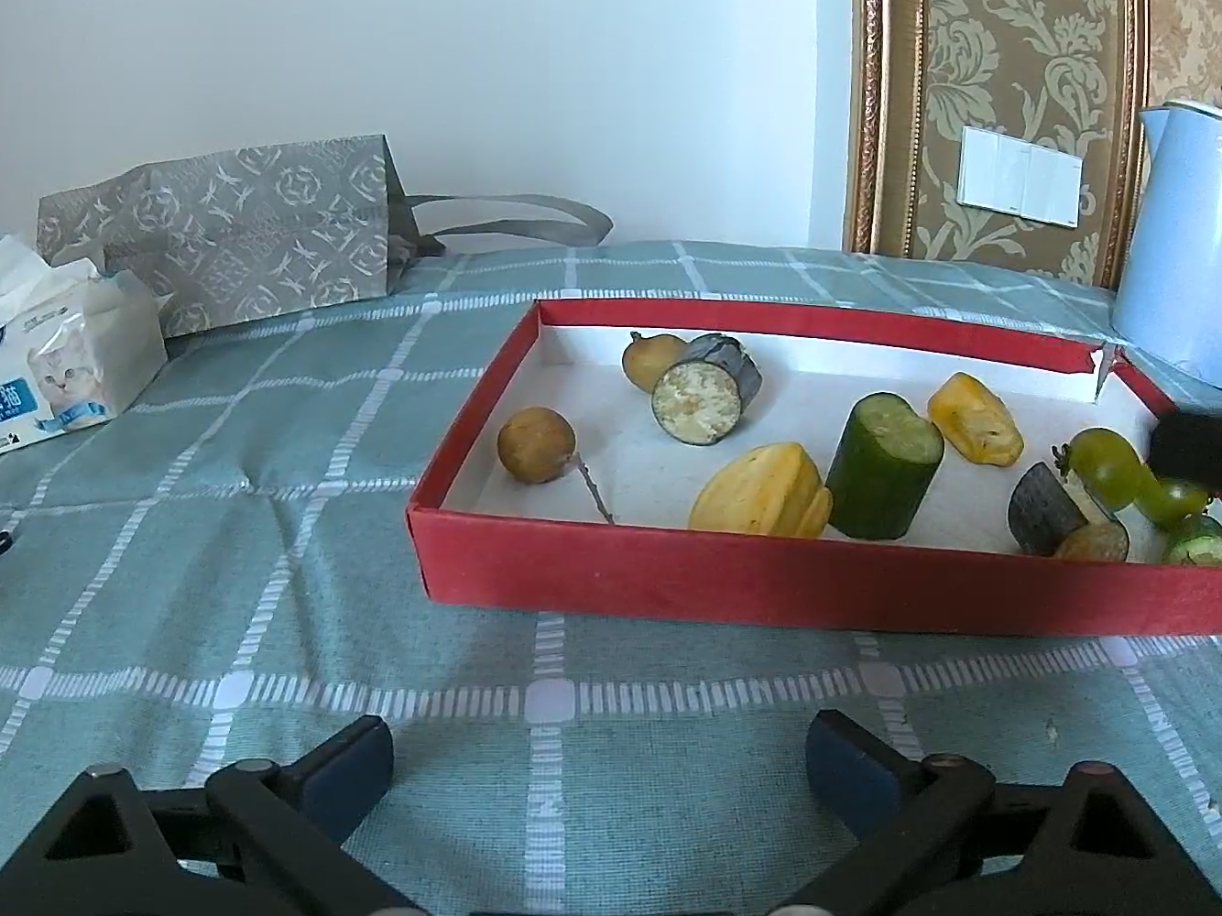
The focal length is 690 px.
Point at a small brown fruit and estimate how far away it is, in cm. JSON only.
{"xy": [534, 443], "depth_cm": 23.3}
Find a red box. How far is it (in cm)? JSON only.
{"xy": [550, 559], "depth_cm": 18.0}
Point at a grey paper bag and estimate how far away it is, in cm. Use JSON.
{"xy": [279, 228], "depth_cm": 39.1}
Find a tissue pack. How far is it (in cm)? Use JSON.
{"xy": [81, 353], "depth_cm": 29.0}
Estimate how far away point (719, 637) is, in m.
0.188
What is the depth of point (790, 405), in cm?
29.2
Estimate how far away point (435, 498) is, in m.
0.197
